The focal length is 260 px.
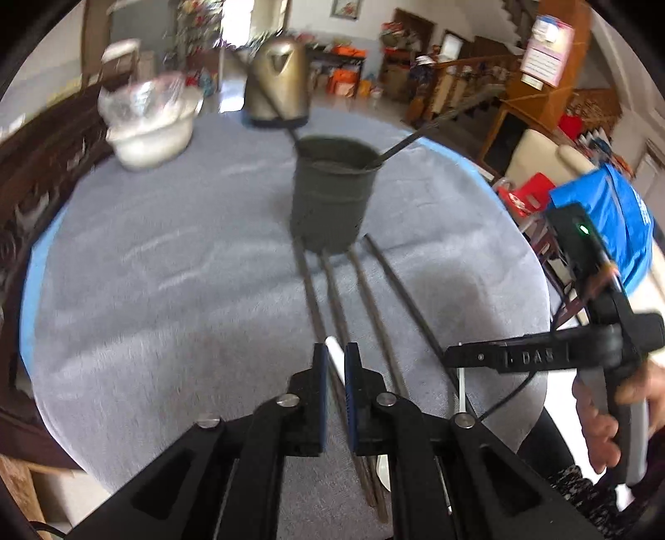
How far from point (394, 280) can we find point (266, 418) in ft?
0.683

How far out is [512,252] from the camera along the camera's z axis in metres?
0.325

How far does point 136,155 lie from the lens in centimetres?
29.6

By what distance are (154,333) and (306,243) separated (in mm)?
171

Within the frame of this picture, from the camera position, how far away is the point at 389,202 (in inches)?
13.38

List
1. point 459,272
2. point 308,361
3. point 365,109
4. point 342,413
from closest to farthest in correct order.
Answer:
point 342,413 < point 308,361 < point 459,272 < point 365,109

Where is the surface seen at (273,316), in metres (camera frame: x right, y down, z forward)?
(-0.049, 0.026, 0.210)

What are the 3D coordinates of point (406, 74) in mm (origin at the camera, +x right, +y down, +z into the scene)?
(1314, -3699, 3189)

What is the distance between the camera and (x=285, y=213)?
0.289m

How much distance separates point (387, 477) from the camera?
0.473ft

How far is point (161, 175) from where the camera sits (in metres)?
0.312

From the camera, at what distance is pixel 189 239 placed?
24.3 cm

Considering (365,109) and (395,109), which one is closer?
(365,109)

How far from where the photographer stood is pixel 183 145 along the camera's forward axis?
1.158 feet

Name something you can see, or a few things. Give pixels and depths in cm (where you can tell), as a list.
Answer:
- white spoon [334,353]
- dark grey utensil cup [330,192]: 20.5 cm
- bronze kettle [276,81]: 37.3 cm

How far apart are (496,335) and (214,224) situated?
339mm

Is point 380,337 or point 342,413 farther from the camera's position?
point 380,337

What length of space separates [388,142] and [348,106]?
2975mm
